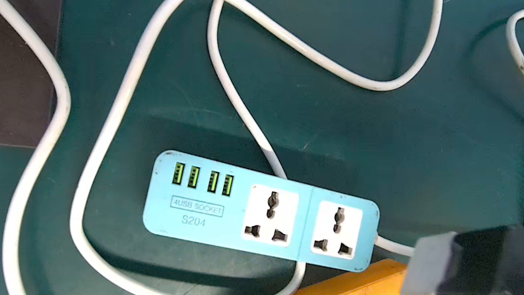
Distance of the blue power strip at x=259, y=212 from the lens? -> 0.20 m.
